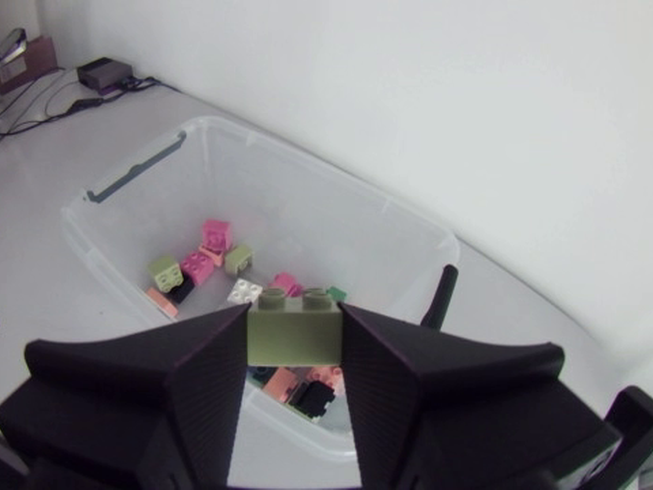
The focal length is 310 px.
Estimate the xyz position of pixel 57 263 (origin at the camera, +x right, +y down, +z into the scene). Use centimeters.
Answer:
(-38.5, 3.3, 32.3)

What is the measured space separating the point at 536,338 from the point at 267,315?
18.91 inches

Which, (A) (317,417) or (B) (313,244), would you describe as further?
(B) (313,244)

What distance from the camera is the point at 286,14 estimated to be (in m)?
0.408

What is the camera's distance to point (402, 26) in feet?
1.121

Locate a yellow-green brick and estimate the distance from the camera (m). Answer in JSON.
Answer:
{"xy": [294, 331], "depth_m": 0.097}

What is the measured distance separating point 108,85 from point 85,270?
2.053 feet

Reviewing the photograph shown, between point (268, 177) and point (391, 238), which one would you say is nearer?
point (391, 238)

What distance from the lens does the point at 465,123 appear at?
1.269ft

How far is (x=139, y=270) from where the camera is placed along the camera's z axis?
0.291 meters

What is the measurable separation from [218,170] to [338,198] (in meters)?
0.141

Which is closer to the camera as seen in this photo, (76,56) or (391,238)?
(391,238)

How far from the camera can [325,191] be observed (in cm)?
26.9

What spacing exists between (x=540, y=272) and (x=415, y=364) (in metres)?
0.541

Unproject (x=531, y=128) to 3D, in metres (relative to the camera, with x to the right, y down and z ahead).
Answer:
(0.283, -0.151, 0.332)

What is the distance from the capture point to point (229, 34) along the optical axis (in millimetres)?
488

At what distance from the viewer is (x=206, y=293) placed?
13.91 inches

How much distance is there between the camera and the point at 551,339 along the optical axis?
0.395m

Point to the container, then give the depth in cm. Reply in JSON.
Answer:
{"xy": [325, 177], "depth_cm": 26.1}
